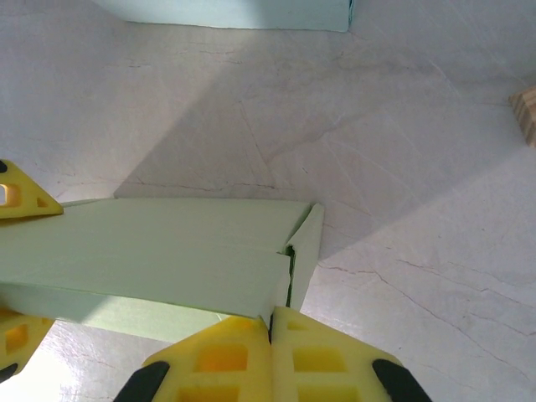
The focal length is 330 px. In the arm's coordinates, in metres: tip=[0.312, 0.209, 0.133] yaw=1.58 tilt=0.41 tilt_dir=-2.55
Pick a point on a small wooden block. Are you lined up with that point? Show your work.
Small wooden block: at (523, 100)
Spot straight below the gripper: (308, 244)
Error right in the image ≈ 0.104 m
Error up in the image ≈ 0.075 m
Image right, in the arm's axes = (cos(yaw), sin(yaw)) = (cos(1.58), sin(1.58)) = (-0.009, 1.000)
Image up, in the arm's axes = (-sin(yaw), cos(yaw)) = (-1.000, -0.009)
Move = error right × image right + error up × image up = 0.104 × (-0.009, 1.000) + 0.075 × (-1.000, -0.009) = (-0.076, 0.103) m
Goal = tip + move = (0.312, 0.209) + (-0.076, 0.103) = (0.236, 0.312) m
Length of the move = √((-0.076)² + 0.103²) = 0.128 m
Lined up (within 0.02 m)? 0.128 ≥ 0.02, so no
